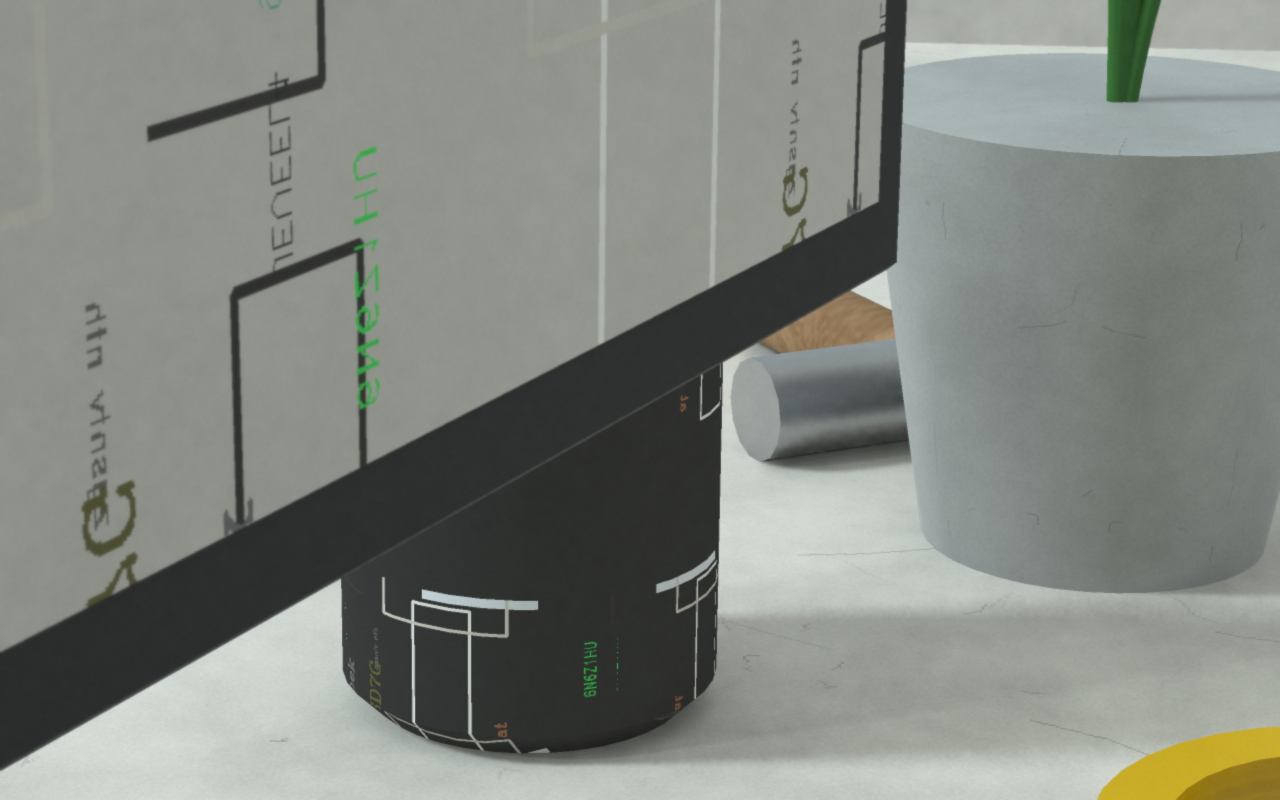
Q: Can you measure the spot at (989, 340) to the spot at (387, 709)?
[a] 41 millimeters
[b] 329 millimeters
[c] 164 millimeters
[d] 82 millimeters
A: c
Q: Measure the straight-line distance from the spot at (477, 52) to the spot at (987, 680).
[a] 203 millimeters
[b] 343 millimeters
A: b
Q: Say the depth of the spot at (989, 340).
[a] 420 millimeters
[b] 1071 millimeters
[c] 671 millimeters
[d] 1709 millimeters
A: c
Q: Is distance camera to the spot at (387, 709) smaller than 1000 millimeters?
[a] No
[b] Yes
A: b
